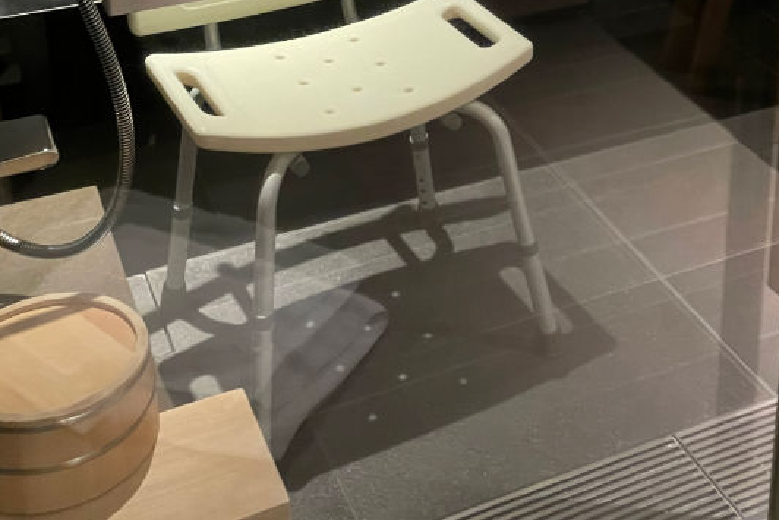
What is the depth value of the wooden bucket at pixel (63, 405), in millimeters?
Maybe 1921 mm.
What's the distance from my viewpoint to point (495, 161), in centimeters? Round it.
Looks like 209 cm.
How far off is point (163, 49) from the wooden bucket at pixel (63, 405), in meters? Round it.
About 0.34 m, straight-line.
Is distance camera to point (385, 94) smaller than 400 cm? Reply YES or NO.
YES
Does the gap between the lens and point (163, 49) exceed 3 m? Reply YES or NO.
NO
